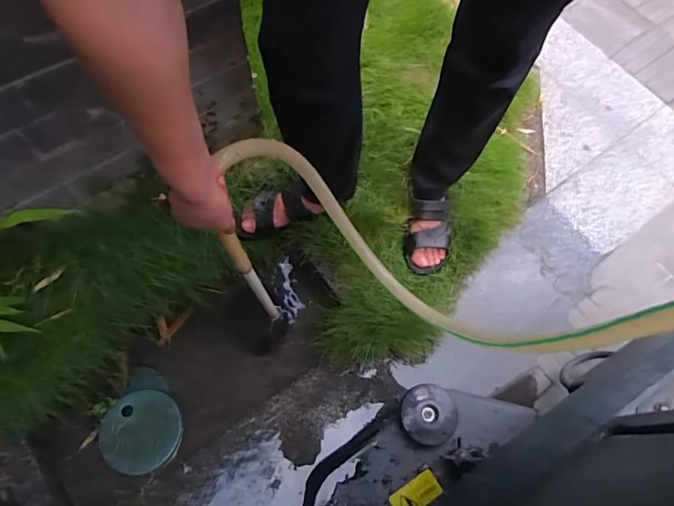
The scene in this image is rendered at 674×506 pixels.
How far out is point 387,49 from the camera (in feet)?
4.207

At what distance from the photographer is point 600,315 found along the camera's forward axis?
1015 millimetres

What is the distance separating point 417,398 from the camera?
0.784m

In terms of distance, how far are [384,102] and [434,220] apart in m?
0.333

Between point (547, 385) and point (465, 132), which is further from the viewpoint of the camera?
point (547, 385)

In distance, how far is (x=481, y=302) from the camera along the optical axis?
3.422 ft

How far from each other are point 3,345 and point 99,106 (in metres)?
0.463

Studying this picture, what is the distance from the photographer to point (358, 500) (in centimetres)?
72.4

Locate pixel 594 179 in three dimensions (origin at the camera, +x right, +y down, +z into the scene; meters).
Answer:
(0.660, -0.187, 1.174)

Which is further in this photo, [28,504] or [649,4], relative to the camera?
[649,4]

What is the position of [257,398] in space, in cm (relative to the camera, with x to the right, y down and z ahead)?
(-16.1, 29.6, 93.8)

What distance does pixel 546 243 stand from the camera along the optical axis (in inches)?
43.04

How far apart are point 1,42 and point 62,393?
630mm

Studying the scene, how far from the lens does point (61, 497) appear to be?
0.822 metres

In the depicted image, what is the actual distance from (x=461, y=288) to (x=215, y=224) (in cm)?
64.9

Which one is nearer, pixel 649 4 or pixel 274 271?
pixel 274 271

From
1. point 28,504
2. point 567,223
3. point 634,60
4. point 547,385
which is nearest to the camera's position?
point 28,504

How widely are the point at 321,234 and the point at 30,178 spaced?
50.0 centimetres

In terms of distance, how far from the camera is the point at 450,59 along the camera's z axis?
0.761 metres

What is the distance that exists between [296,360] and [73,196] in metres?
0.518

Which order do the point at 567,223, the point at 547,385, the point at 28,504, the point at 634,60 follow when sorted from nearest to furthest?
the point at 28,504 < the point at 547,385 < the point at 567,223 < the point at 634,60

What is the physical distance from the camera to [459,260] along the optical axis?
103.5 centimetres

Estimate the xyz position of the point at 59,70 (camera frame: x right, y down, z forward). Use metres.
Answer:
(-0.373, -0.245, 0.620)
